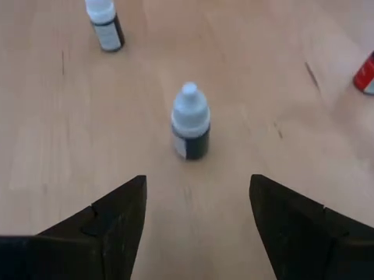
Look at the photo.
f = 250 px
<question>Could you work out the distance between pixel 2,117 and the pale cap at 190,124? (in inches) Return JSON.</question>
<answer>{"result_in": 5.0}</answer>
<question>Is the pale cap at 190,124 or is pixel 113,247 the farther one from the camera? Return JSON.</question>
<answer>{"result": "pale cap at 190,124"}</answer>
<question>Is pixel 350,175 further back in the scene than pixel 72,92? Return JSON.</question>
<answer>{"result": false}</answer>
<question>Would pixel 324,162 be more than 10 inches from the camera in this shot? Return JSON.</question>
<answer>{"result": false}</answer>
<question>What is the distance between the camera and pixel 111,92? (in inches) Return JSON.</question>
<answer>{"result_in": 6.5}</answer>
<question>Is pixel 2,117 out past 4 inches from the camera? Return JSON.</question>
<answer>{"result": true}</answer>
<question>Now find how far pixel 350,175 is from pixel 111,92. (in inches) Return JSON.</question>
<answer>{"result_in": 5.8}</answer>
